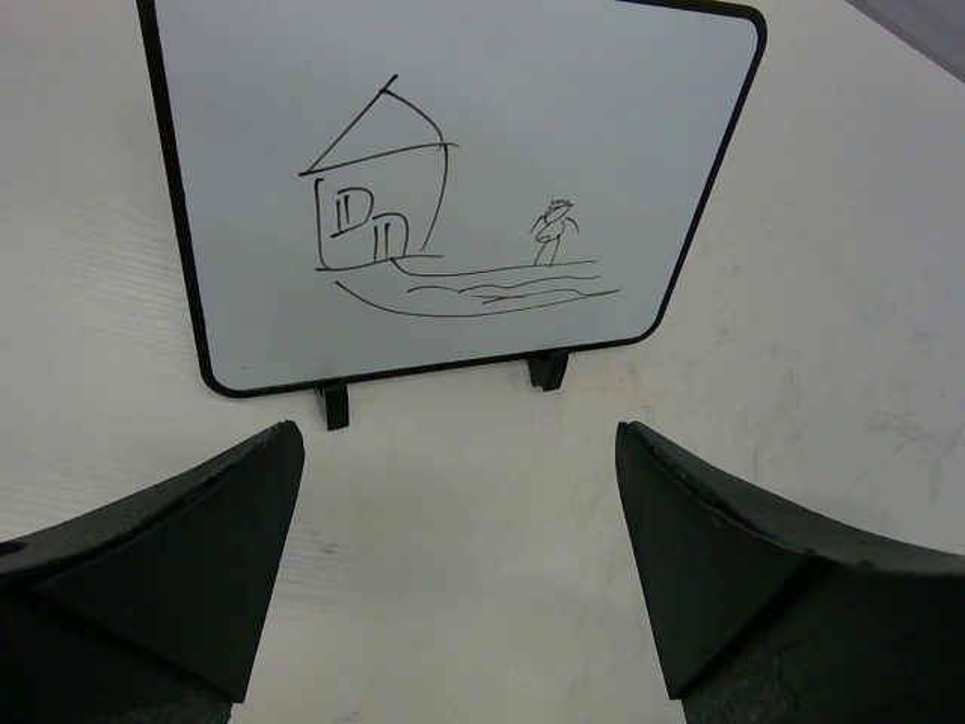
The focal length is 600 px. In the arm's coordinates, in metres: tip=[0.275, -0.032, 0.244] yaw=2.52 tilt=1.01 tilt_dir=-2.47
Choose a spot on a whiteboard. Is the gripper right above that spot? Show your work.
Whiteboard: pixel (419, 184)
Spot straight below the gripper: (329, 420)
Offset right in the picture ≈ 0.029 m
Offset up in the picture ≈ 0.116 m
Picture right, in the arm's axes = (cos(yaw), sin(yaw)) = (cos(2.52), sin(2.52)) = (-0.813, 0.582)
Picture up, in the arm's axes = (-sin(yaw), cos(yaw)) = (-0.582, -0.813)
Move = offset right × picture right + offset up × picture up = 0.029 × (-0.813, 0.582) + 0.116 × (-0.582, -0.813) = (-0.091, -0.077) m
New position = tip + move = (0.275, -0.032) + (-0.091, -0.077) = (0.184, -0.109) m
Length of the move = √((-0.091)² + (-0.077)²) = 0.119 m
Lined up (within 0.02 m)? 0.119 ≥ 0.02, so no
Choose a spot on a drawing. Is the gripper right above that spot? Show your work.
Drawing: pixel (377, 214)
Spot straight below the gripper: (329, 420)
Offset right in the picture ≈ 0.010 m
Offset up in the picture ≈ 0.102 m
Picture right, in the arm's axes = (cos(yaw), sin(yaw)) = (cos(2.52), sin(2.52)) = (-0.813, 0.582)
Picture up, in the arm's axes = (-sin(yaw), cos(yaw)) = (-0.582, -0.813)
Move = offset right × picture right + offset up × picture up = 0.010 × (-0.813, 0.582) + 0.102 × (-0.582, -0.813) = (-0.067, -0.077) m
New position = tip + move = (0.275, -0.032) + (-0.067, -0.077) = (0.208, -0.109) m
Length of the move = √((-0.067)² + (-0.077)²) = 0.102 m
Lined up (within 0.02 m)? 0.102 ≥ 0.02, so no
